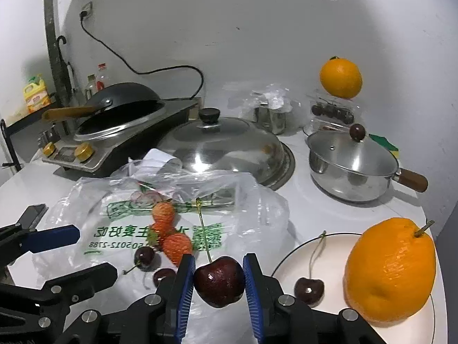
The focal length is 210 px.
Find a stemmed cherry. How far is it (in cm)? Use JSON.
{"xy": [308, 288], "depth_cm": 16.7}
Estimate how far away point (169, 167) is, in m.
0.299
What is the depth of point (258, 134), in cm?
37.3
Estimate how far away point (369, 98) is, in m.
0.412
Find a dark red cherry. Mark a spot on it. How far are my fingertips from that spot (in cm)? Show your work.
Where the fingertips would meet: pixel (220, 262), depth ≈ 12.9 cm
Dark red cherry: pixel (219, 282), depth ≈ 10.4 cm
Ahead = object depth − fingertip depth = 10.4 − 12.9 = -2.5 cm
Right of the fingertips ≈ -0.1 cm
Down from the fingertips ≈ 0.3 cm
Total distance = √(ahead² + right² + down²) = √((-2.5)² + (-0.1)² + 0.3²) = 2.5 cm
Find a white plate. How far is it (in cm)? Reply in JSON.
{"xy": [336, 254], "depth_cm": 20.2}
